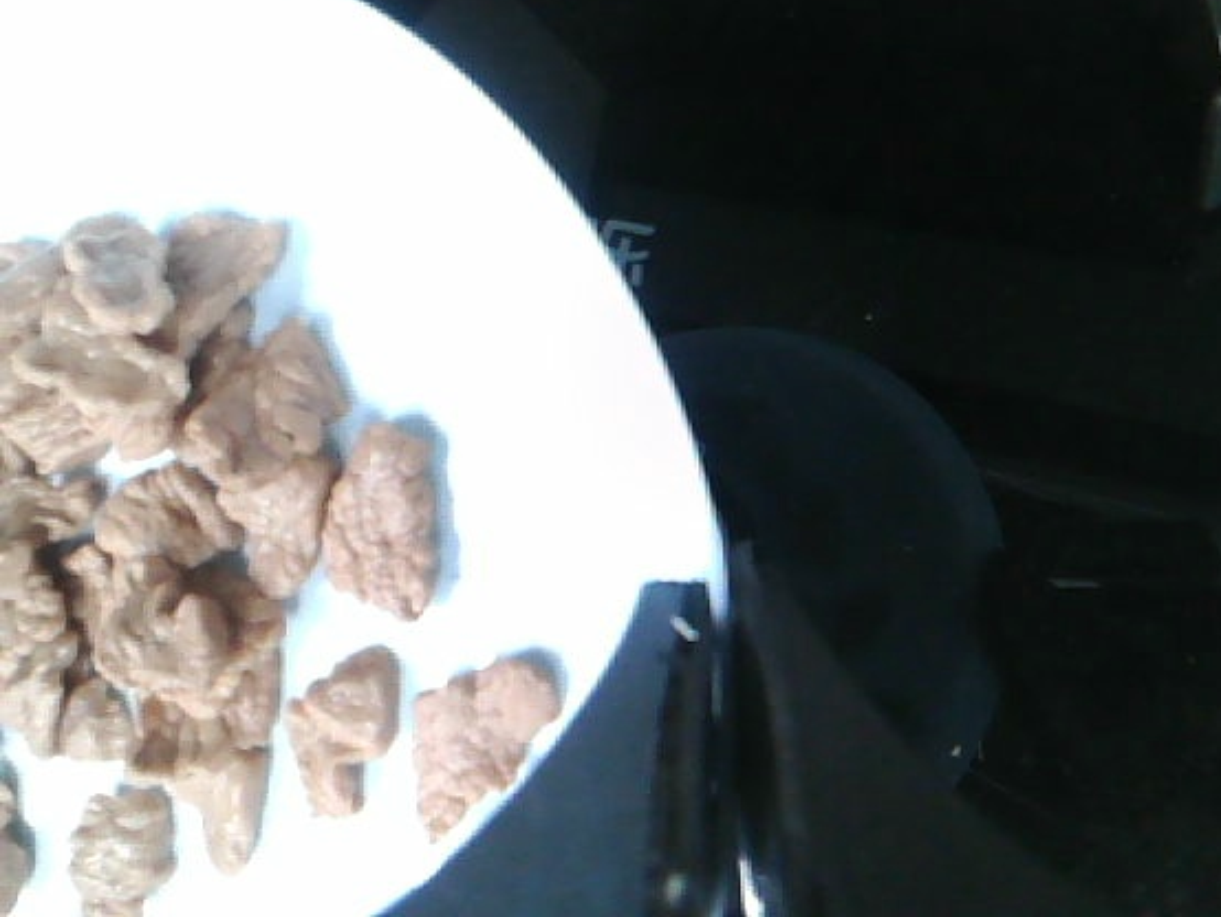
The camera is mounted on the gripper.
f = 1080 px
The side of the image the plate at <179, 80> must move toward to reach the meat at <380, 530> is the right.
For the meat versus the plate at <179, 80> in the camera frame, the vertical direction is down.
